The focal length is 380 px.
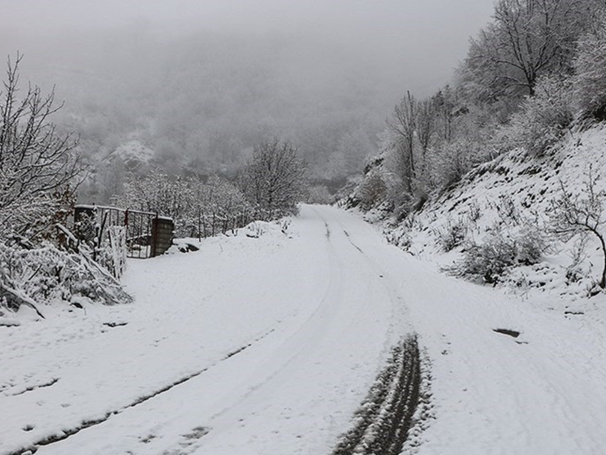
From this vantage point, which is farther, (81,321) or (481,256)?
(481,256)

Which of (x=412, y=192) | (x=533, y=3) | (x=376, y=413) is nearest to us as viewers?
(x=376, y=413)

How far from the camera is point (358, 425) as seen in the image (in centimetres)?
316

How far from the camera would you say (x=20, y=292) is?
612 centimetres

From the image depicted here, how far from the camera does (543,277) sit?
8.53 metres

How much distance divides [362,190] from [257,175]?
692 inches

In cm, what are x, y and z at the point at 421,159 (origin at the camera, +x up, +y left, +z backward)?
(604, -1053, -3306)

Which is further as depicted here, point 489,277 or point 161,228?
point 161,228

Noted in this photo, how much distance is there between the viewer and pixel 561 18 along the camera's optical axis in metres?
24.1

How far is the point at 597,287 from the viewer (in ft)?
23.0

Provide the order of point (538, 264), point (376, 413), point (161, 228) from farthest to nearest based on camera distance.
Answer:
point (161, 228) > point (538, 264) > point (376, 413)

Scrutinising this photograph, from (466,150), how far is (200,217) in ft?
59.1

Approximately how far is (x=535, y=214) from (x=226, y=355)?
9467 millimetres

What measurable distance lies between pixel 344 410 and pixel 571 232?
7.02m

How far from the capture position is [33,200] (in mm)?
7623

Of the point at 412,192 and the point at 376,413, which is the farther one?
the point at 412,192

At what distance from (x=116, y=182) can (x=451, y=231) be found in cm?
7888

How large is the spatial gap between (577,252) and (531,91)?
2016 cm

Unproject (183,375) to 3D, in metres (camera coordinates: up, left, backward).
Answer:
(-1.59, 1.28, -4.13)

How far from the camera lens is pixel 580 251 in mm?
7942

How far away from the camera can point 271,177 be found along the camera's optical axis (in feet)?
132

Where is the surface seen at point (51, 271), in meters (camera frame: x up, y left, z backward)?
(-0.79, 4.48, -7.04)

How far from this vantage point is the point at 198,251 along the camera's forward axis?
15.2m
